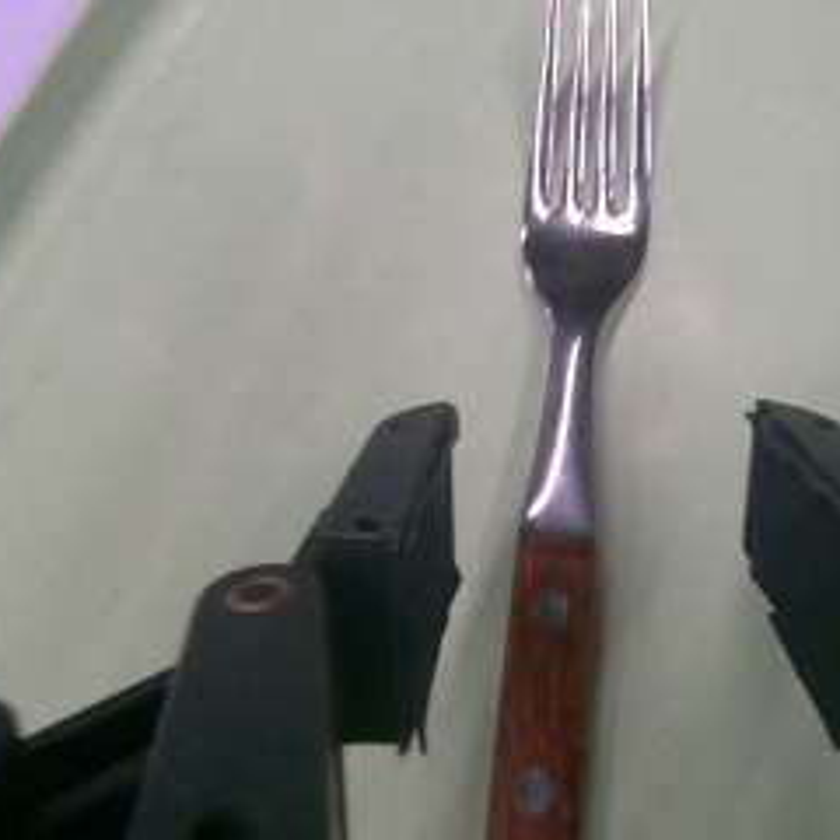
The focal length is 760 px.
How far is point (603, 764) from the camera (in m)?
0.125
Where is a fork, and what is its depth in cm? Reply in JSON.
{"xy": [582, 236], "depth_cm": 14.9}
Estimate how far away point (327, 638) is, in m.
0.065
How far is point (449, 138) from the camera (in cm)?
15.8
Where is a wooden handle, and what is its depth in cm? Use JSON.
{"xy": [554, 603], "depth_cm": 12.3}
